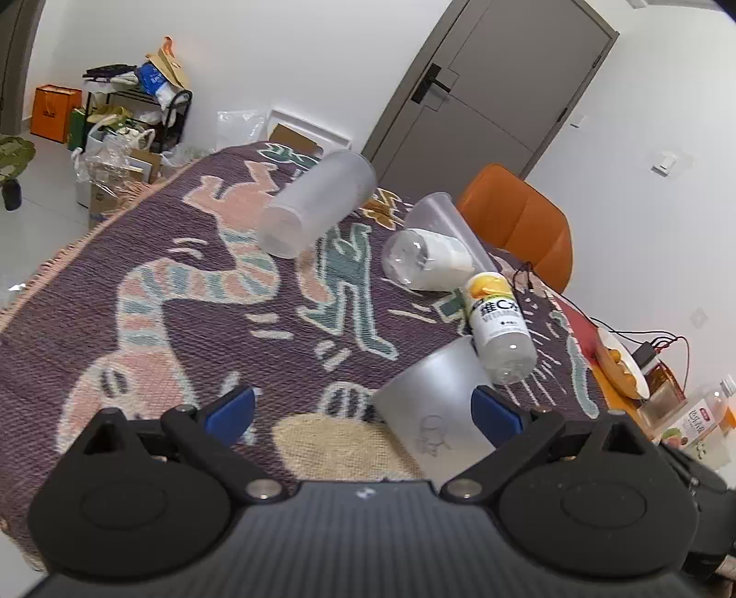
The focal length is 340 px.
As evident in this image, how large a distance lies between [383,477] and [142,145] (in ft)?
5.480

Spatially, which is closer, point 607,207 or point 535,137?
point 607,207

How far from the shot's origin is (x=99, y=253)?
8.36 inches

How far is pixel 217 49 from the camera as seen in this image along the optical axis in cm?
125.5

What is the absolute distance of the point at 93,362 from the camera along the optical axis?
156 millimetres

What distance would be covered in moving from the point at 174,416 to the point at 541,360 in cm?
46.1

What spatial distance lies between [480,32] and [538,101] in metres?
0.492

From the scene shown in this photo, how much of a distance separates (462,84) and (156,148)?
1565 millimetres

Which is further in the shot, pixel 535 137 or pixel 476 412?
pixel 535 137

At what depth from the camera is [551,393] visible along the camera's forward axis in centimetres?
38.0

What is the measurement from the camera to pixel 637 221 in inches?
36.94

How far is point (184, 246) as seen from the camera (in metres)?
0.265

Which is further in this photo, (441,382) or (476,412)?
(441,382)

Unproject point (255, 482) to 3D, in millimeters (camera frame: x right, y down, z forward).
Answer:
(-22, 36, 61)

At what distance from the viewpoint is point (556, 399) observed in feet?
1.237

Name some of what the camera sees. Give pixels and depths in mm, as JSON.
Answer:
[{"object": "frosted tall cup", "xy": [318, 207], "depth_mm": 319}, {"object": "orange chair", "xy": [520, 221], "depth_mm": 935}, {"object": "vitamin bottle", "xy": [499, 331], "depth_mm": 325}, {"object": "patterned cloth", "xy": [184, 299], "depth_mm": 229}]

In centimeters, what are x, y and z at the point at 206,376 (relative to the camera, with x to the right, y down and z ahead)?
(-9.9, 4.4, 19.5)

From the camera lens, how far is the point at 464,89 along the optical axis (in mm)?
1424
